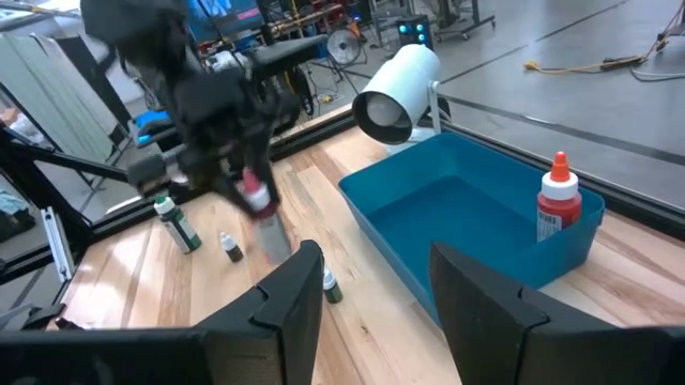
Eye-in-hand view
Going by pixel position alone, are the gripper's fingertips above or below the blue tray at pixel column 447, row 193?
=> Below.
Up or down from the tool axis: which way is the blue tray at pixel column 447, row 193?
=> Down.
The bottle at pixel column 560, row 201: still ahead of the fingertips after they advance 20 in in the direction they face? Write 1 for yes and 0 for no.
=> 0
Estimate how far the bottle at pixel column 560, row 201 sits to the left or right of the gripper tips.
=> Right 7 in.
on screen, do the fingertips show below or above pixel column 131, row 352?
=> Above.
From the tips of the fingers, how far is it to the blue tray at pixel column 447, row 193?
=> About 17 in.
